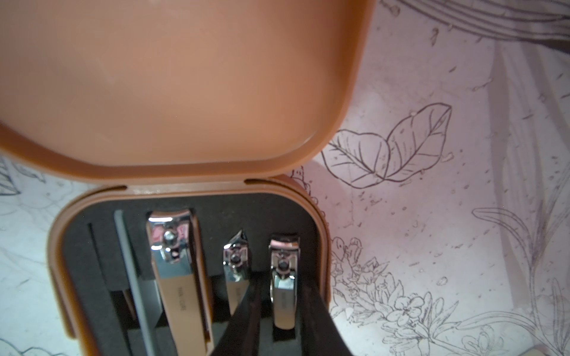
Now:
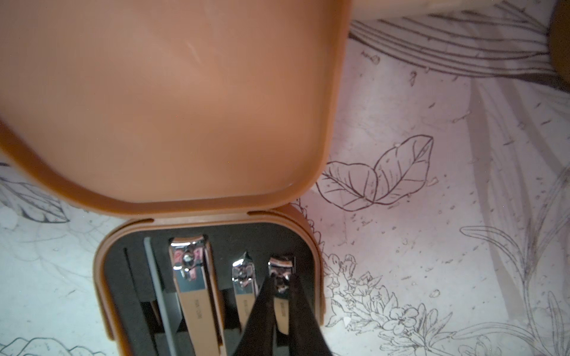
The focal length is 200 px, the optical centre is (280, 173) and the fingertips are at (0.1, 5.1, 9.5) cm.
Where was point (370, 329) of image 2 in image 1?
[374, 320]
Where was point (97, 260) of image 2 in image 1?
[52, 238]
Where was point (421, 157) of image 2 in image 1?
[437, 128]
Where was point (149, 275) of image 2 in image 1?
[121, 257]
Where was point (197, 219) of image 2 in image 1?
[182, 188]
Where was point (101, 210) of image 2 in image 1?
[58, 172]
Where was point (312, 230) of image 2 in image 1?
[316, 209]
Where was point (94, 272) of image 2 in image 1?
[48, 254]
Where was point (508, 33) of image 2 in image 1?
out of view
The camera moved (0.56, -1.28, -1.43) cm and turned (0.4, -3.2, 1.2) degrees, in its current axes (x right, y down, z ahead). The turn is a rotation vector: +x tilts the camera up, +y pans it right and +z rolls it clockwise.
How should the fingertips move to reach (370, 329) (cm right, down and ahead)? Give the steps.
Same point in image 1: (374, 320)
Lens distortion: small
With the camera's turn undone = (374, 320) rotated by (-0.4, 3.2, -1.2) degrees = (392, 324)
Shift in x = 392 - 370 = 22 px
Pixels from centre = 392 - 280 = 112 px
Depth = (focal length * move right - pixels from centre * move ahead) / shift = (200 * 0.56 - 112 * (-1.43)) / 22 = (112 - (-160.16)) / 22 = 272.16 / 22 = 12.4 cm
Right of the camera: about 5.6 cm
Down from the camera: about 9.0 cm
From the fingertips = (right, down, depth) - fingertips = (5.6, 9.0, 12.4) - (0.1, 5.1, 9.5) = (5.5, 3.9, 2.9) cm
If I closed now, would that point be between the fingertips? no
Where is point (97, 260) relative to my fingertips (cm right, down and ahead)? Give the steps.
Same point in image 1: (52, 238)
Lens distortion: small
With the camera's turn undone = (52, 238) rotated by (-0.4, 3.2, -1.2) degrees = (77, 240)
Shift in x = 77 - 97 = -20 px
Pixels from centre = 77 - 280 = -203 px
Depth = (focal length * move right - pixels from centre * move ahead) / shift = (200 * 0.56 - (-203) * (-1.43)) / (-20) = (112 - 290.29) / (-20) = -178.29 / (-20) = 8.9 cm
Right of the camera: about -8.2 cm
Down from the camera: about 3.6 cm
From the fingertips = (right, down, depth) - fingertips = (-8.2, 3.6, 8.9) - (0.1, 5.1, 9.5) = (-8.3, -1.5, -0.6) cm
If I closed now, would that point be between the fingertips? no
